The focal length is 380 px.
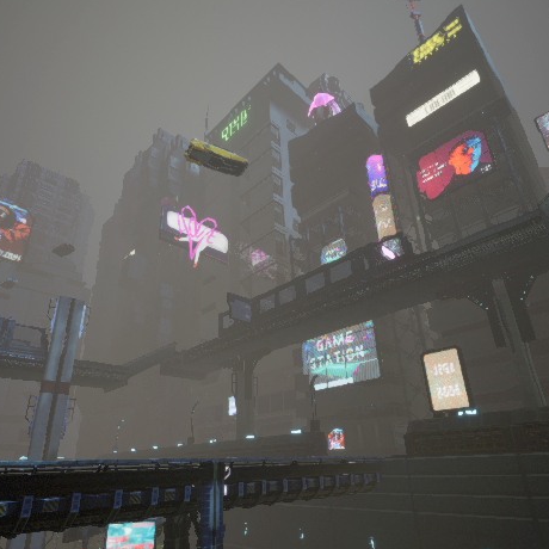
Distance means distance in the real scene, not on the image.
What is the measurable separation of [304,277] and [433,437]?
54.5 ft

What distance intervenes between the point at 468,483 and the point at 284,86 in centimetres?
7604

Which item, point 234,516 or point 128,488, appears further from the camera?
point 234,516

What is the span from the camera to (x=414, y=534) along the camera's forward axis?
2062 cm

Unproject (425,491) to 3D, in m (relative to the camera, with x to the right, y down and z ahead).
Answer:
(8.51, 12.24, 20.80)

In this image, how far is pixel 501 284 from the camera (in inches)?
1292

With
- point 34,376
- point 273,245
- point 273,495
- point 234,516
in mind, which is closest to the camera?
point 273,495

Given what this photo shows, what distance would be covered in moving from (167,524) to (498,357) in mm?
28069

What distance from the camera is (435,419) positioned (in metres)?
22.6

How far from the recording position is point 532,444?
18566 mm

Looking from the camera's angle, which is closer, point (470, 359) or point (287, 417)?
point (470, 359)

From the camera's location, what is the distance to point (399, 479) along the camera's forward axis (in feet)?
72.1

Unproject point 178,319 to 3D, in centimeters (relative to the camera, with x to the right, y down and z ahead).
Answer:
(-1982, 940, 7809)

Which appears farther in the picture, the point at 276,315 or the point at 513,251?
the point at 276,315

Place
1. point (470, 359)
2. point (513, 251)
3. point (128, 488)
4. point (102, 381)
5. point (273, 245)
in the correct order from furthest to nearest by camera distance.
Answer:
point (273, 245) > point (102, 381) > point (470, 359) > point (513, 251) > point (128, 488)

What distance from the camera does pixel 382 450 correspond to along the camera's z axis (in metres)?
34.1

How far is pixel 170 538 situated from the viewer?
49.9 feet

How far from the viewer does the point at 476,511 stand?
18.8m

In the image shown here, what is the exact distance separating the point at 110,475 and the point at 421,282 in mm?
22318

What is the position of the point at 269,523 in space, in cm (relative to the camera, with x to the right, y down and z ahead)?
(-41, 1905, 2792)

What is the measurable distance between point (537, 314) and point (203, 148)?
27549 millimetres

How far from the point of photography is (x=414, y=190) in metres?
38.9

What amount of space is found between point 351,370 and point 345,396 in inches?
110
